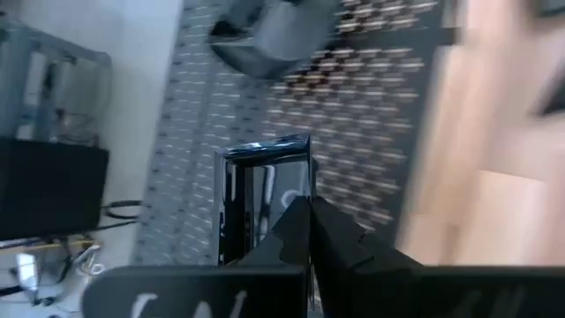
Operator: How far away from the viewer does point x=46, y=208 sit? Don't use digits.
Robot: one thousand seven hundred sixteen millimetres
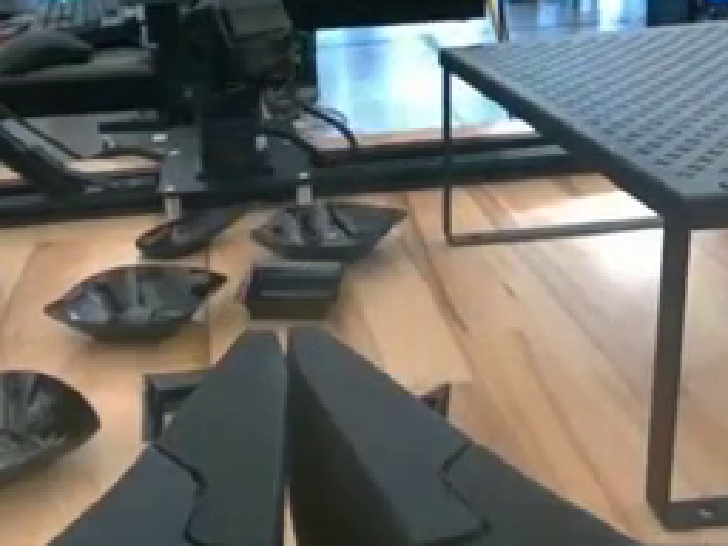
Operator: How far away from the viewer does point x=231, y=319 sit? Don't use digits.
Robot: five hundred sixty-three millimetres
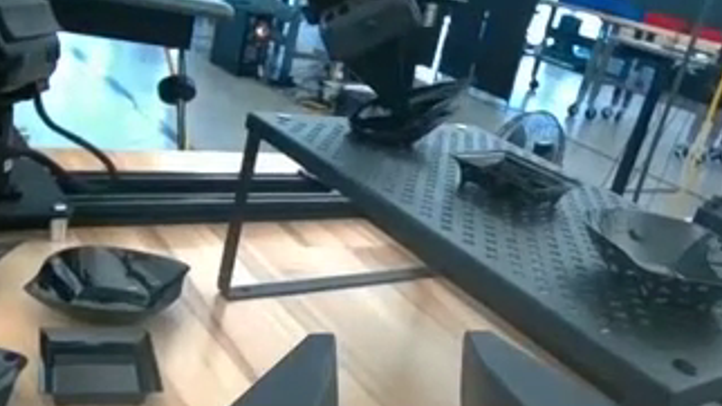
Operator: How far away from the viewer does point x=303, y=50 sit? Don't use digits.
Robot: four thousand seven hundred twenty millimetres
